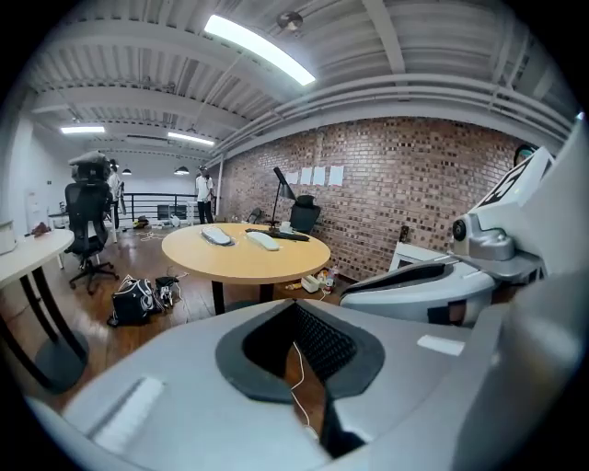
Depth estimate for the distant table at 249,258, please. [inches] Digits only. 21.6
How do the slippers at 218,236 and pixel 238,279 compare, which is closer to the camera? pixel 238,279
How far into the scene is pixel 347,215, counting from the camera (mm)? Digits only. 1913
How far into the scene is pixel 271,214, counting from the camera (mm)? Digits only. 3004
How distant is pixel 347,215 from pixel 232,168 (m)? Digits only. 4.114
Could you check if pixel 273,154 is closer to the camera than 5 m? Yes
